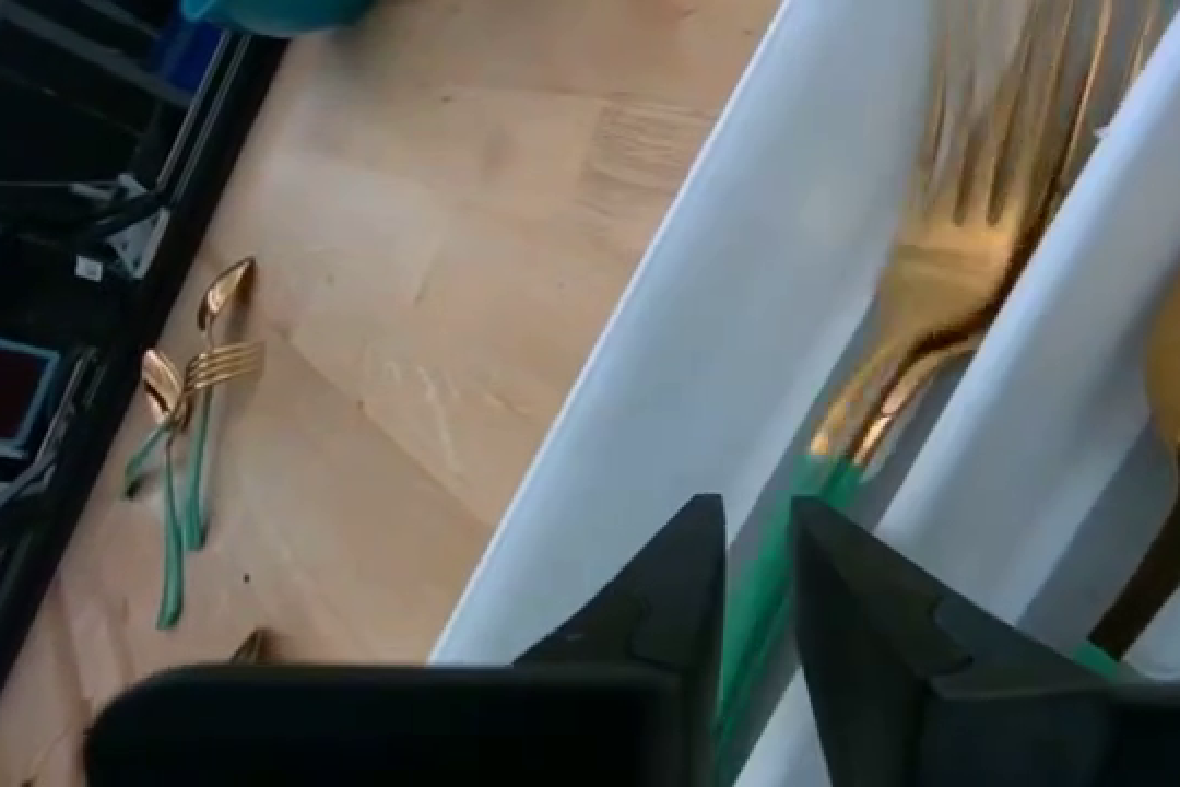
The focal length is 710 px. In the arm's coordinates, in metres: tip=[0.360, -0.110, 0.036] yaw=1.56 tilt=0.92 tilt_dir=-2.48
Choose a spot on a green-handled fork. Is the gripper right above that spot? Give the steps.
Green-handled fork: pixel (995, 197)
Spot straight below the gripper: (881, 546)
Error right in the image ≈ 0.031 m
Error up in the image ≈ 0.063 m
Image right, in the arm's axes = (cos(yaw), sin(yaw)) = (cos(1.56), sin(1.56)) = (0.011, 1.000)
Image up, in the arm's axes = (-sin(yaw), cos(yaw)) = (-1.000, 0.011)
Move = error right × image right + error up × image up = 0.031 × (0.011, 1.000) + 0.063 × (-1.000, 0.011) = (-0.063, 0.032) m
Goal = tip + move = (0.360, -0.110) + (-0.063, 0.032) = (0.297, -0.078) m
Length of the move = √((-0.063)² + 0.032²) = 0.071 m
Lined up (within 0.02 m)? 0.071 ≥ 0.02, so no
